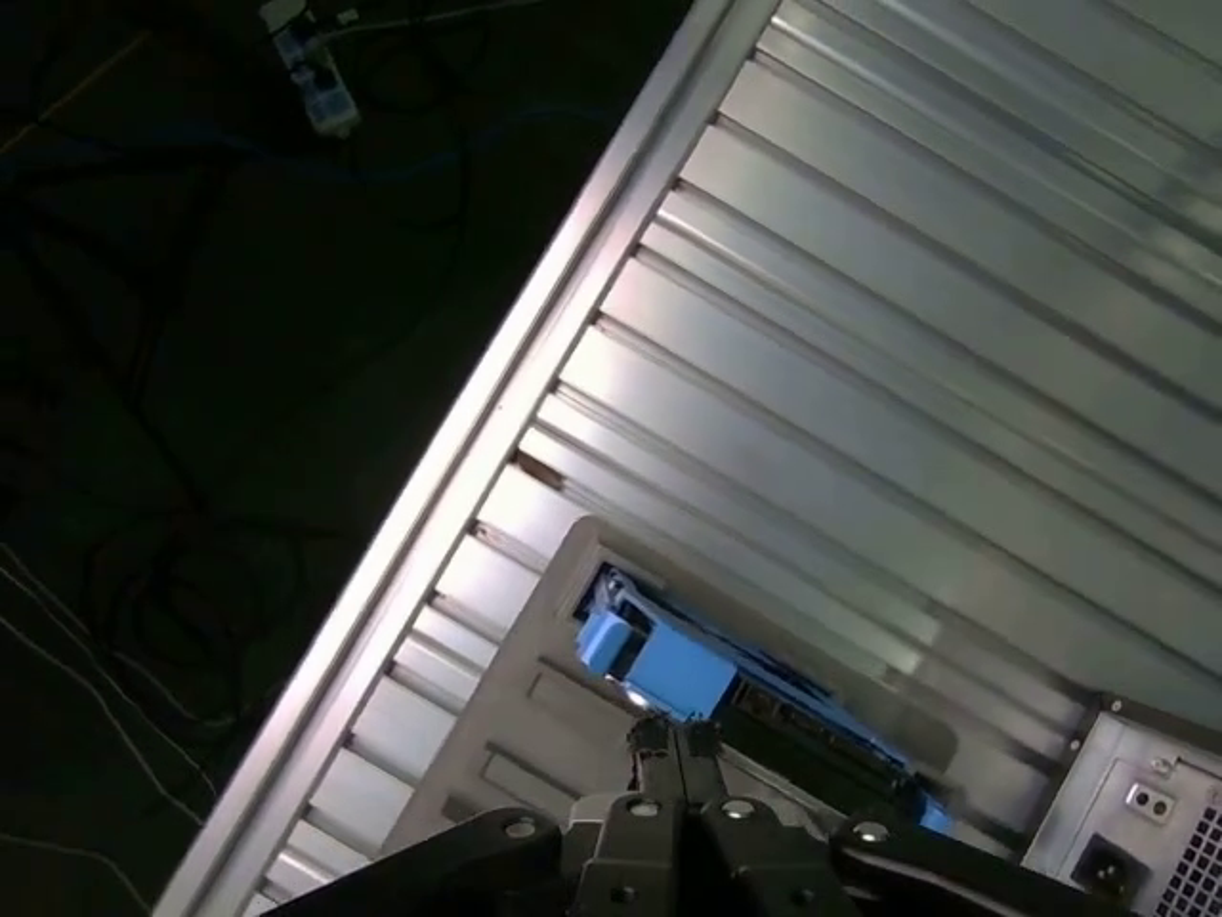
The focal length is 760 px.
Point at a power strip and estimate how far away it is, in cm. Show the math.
Position in the image: (333, 113)
Opposite edges: (290, 77), (332, 57)
Apparent size = sqrt((332 - 290)^2 + (77 - 57)^2) = 47 px
True size: about 7.1 cm
Distance from the camera = focal length * true size / apparent size = 760 * 7.1 / 47 = 114.8 cm
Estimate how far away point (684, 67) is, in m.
0.380
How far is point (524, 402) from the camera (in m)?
0.372
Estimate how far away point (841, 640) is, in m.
0.373
